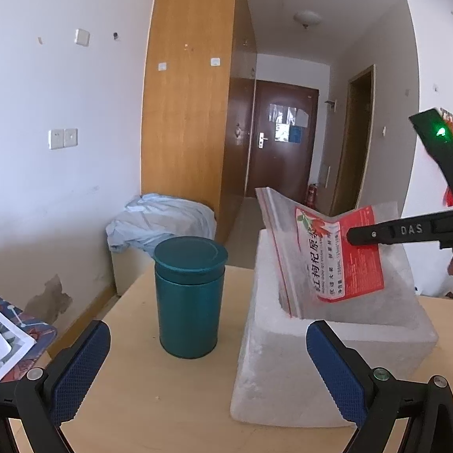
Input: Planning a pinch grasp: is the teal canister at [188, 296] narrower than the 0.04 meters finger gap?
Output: no
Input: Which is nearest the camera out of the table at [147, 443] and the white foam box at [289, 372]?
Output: the white foam box
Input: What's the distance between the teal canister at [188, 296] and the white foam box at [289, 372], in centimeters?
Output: 13.4 centimeters
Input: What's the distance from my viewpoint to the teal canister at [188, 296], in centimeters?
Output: 26.0 centimeters
